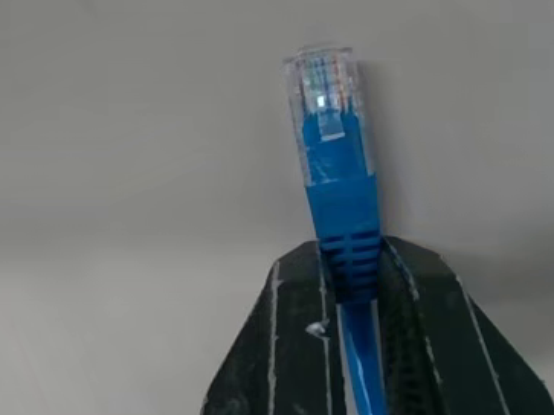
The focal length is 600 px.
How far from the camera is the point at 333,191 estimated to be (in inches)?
3.82

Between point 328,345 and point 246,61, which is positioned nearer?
point 328,345

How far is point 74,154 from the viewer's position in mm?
105

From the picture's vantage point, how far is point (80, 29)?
0.337 ft

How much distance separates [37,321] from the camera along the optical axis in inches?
4.32

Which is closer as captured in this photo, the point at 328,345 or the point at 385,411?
the point at 328,345

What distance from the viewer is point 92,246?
106mm

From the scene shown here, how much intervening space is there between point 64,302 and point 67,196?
0.76 inches

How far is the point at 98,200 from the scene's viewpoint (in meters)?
0.105

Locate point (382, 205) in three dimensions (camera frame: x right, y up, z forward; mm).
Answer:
(18, 0, 103)

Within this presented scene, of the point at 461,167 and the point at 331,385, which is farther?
the point at 461,167

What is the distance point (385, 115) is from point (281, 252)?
29mm

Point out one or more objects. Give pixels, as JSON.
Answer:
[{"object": "blue cable", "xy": [338, 156]}]

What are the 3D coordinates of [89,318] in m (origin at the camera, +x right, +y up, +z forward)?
(-0.033, -0.020, 0.108)

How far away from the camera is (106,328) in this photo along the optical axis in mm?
108

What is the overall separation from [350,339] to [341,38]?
0.164 ft

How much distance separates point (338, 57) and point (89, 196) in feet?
0.160

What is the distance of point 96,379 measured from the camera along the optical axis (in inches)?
4.31
